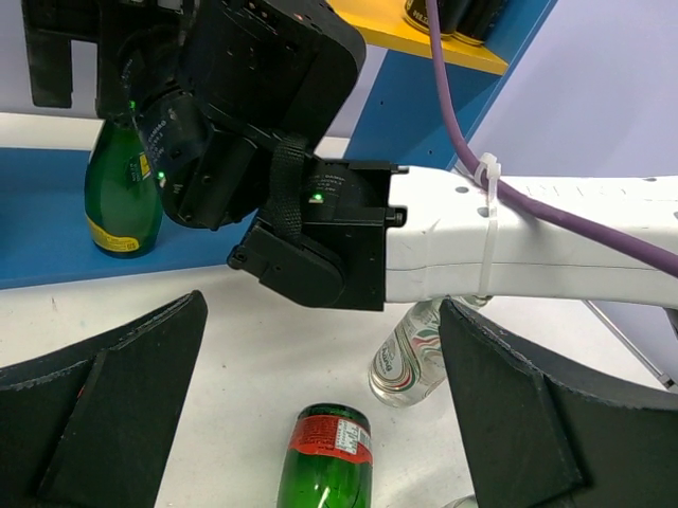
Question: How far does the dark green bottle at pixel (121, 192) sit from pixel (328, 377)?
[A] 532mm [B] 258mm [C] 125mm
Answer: [B]

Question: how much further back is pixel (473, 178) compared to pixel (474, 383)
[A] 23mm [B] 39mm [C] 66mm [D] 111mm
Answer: [D]

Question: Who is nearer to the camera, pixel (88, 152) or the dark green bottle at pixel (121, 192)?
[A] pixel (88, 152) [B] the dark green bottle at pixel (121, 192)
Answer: [B]

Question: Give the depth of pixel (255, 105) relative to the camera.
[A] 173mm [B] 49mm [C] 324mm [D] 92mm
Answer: [A]

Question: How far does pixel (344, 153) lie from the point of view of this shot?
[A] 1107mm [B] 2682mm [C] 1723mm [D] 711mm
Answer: [D]

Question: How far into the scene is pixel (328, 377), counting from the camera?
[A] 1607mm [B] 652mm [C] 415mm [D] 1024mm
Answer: [C]

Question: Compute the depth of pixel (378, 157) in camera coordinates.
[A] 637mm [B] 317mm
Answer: [A]

